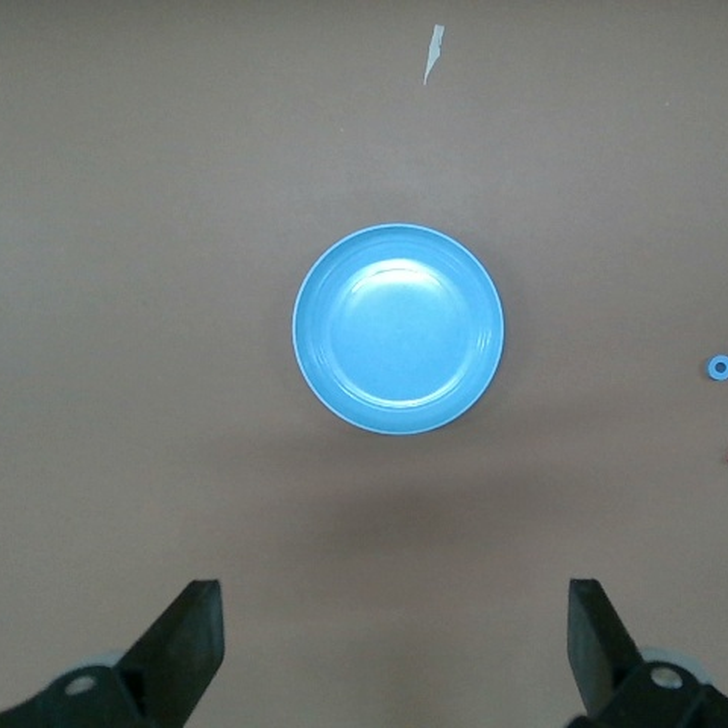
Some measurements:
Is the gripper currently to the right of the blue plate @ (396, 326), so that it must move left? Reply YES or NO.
YES.
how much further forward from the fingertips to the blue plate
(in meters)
0.413 meters.
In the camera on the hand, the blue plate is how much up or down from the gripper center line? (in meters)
Up 0.069 meters.
